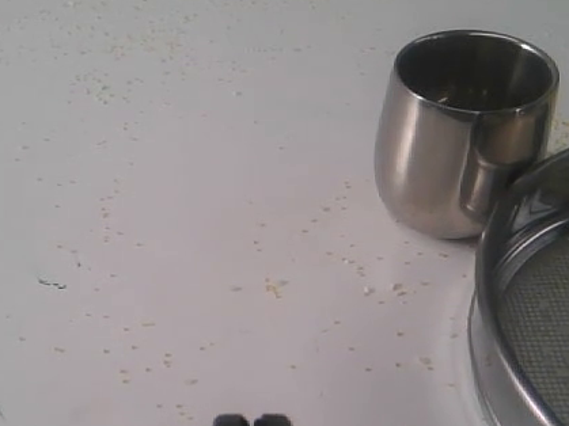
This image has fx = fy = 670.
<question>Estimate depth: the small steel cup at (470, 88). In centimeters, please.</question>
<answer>Depth: 32.1 centimeters.</answer>
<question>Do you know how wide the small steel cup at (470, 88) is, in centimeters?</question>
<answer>About 7.0 centimeters across.</answer>
